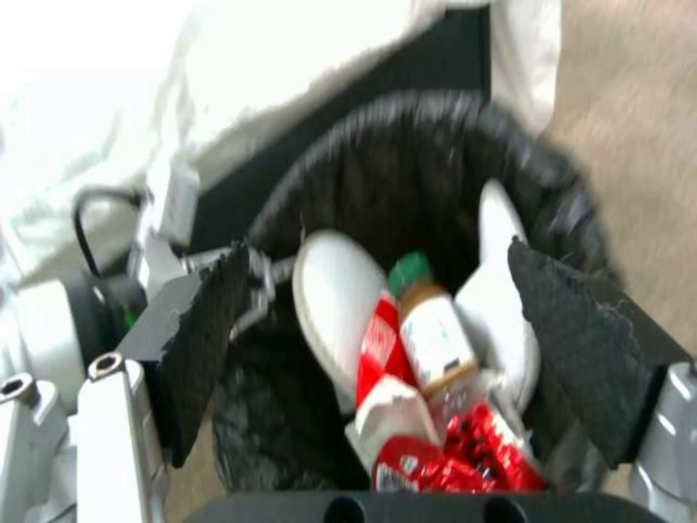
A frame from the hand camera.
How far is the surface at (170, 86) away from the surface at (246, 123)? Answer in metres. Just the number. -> 0.077
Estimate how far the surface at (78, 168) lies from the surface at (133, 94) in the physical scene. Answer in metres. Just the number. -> 0.085
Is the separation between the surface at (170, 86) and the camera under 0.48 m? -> Yep.
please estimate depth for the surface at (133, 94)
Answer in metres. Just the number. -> 0.355
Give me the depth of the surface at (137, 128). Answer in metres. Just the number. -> 0.366
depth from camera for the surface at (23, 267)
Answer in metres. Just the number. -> 0.380
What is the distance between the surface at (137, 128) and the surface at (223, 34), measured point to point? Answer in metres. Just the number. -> 0.117
